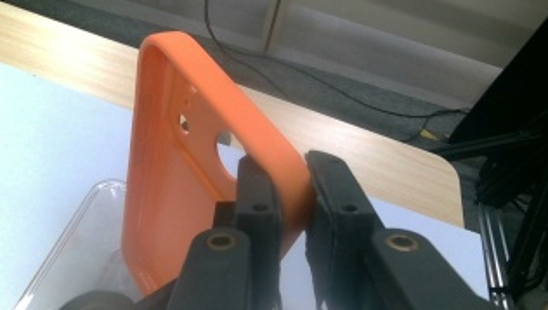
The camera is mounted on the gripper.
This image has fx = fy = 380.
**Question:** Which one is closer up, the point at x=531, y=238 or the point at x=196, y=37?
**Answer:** The point at x=531, y=238

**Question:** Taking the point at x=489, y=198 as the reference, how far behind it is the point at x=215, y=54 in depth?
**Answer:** Approx. 0.22 m

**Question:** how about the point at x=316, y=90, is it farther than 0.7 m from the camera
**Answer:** Yes

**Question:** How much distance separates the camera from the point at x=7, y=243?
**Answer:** Approx. 0.22 m

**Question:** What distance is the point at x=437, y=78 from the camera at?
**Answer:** Approx. 1.70 m

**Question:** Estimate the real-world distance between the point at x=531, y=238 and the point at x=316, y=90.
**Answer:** Approx. 0.86 m

